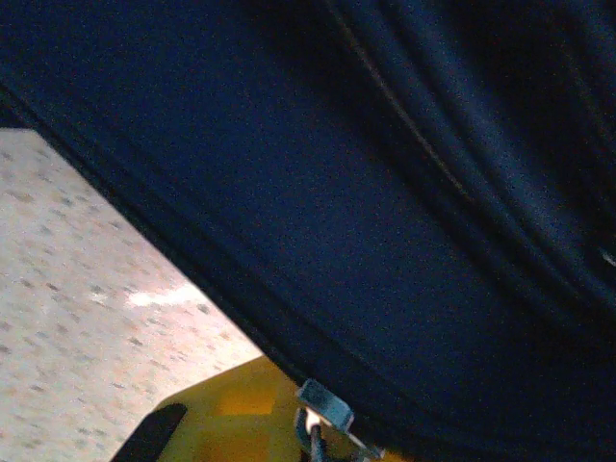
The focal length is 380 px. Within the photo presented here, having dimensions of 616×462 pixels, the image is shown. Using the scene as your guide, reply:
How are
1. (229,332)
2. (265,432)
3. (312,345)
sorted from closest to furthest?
(265,432), (312,345), (229,332)

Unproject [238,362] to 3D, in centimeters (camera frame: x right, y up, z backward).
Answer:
(-3.0, -5.7, -16.3)

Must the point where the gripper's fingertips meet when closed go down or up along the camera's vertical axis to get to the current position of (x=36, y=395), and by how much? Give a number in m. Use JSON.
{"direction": "down", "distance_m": 0.026}

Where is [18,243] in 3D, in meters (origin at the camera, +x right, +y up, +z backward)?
(-0.092, -0.004, -0.118)

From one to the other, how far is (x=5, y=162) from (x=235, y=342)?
0.335 ft

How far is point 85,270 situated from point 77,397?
0.054m

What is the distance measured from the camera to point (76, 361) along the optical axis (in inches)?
5.42

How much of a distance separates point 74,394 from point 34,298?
43 mm

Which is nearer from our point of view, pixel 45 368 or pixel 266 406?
pixel 266 406

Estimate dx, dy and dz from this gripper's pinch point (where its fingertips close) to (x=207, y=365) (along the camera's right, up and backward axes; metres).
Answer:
(-0.044, -0.023, -0.065)

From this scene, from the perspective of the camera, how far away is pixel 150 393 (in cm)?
15.3

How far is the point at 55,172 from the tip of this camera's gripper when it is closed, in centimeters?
9.7

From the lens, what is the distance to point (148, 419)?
60mm

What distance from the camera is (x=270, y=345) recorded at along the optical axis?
0.281ft

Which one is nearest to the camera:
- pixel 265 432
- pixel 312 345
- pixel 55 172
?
pixel 265 432

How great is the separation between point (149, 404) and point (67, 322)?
0.164ft

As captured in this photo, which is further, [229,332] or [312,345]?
[229,332]

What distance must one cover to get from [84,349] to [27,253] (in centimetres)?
4.1

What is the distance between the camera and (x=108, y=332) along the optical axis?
138mm

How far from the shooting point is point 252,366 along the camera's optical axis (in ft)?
0.256

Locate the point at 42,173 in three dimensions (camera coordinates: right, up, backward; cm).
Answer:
(-8.1, 1.7, -11.3)

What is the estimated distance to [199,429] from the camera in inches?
2.27

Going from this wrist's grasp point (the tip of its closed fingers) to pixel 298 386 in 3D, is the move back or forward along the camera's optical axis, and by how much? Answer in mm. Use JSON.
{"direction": "back", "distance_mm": 22}

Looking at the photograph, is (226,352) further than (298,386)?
Yes

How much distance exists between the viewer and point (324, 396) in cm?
6.7

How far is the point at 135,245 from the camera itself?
0.428ft
